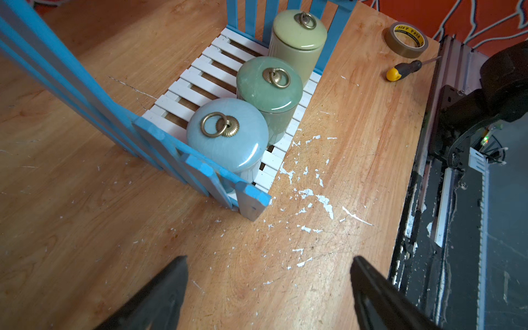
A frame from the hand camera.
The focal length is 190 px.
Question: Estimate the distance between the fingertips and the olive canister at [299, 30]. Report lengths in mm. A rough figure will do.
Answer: 263 mm

